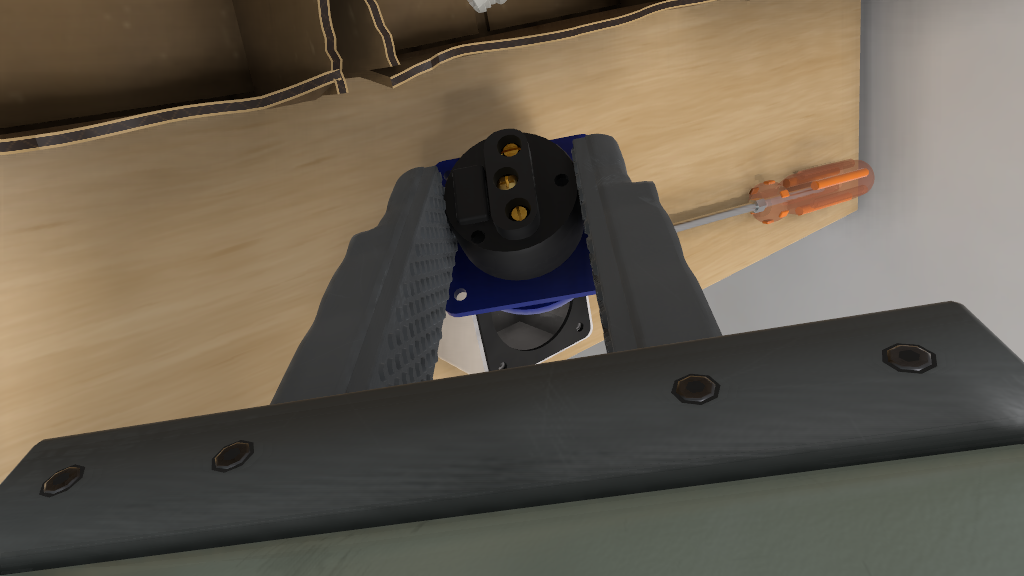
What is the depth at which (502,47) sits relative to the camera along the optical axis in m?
0.192

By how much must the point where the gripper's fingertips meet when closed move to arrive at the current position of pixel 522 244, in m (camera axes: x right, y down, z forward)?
(0.002, 0.015, -0.013)

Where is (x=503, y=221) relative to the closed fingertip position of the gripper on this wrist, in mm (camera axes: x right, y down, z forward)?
(-2, 9, -17)

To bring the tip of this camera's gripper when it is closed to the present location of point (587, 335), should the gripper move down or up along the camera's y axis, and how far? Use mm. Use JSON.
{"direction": "down", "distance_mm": 45}

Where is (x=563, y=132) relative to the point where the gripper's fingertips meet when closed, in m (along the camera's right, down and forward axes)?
(0.023, -0.043, 0.114)

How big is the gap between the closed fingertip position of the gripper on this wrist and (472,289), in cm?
2.9

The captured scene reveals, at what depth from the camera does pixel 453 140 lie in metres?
0.266

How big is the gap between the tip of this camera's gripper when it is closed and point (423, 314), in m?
0.058

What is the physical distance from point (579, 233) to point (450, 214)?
36mm

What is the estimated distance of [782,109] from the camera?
388 mm

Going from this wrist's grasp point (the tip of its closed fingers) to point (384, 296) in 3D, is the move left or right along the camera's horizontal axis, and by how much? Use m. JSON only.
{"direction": "left", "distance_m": 0.023}

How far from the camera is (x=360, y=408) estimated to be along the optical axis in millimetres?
77

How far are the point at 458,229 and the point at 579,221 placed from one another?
3.3 centimetres

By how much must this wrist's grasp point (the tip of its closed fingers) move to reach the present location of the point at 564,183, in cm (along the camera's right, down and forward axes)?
(1.4, -0.2, -0.5)

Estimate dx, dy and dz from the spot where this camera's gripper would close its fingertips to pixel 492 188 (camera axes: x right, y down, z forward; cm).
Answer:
(-0.5, 0.1, -1.3)

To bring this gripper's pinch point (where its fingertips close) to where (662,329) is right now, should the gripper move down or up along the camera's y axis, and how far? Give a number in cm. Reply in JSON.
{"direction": "down", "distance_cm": 3.2}

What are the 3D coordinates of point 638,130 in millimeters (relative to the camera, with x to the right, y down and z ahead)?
(61, -76, 324)

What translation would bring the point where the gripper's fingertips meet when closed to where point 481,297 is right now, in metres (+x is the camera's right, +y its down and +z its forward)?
(-0.009, 0.029, 0.003)

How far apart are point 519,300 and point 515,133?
0.045 meters

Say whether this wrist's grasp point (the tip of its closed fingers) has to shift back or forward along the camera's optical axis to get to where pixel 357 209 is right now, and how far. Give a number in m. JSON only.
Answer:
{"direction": "forward", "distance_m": 0.065}
